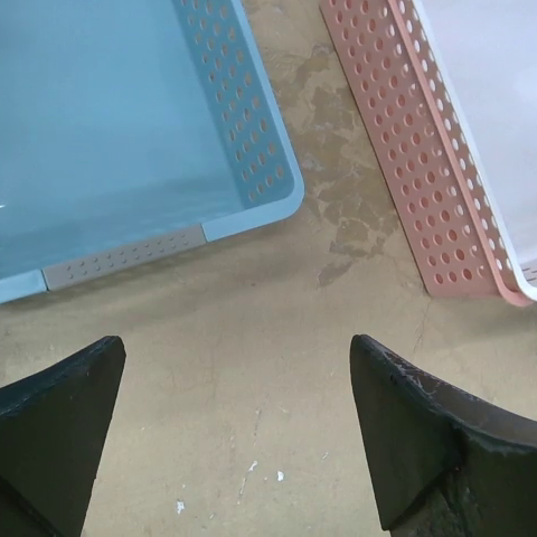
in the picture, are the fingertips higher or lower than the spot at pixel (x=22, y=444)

higher

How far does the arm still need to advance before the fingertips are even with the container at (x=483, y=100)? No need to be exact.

approx. 27 cm

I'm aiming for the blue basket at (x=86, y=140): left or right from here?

left

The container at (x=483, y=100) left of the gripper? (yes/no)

no

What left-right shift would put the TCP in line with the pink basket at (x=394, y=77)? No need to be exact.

right: 11 cm

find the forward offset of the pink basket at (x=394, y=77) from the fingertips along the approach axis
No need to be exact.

approx. 23 cm

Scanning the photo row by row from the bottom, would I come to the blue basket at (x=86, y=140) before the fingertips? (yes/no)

no

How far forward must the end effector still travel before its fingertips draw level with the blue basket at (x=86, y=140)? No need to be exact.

approx. 18 cm

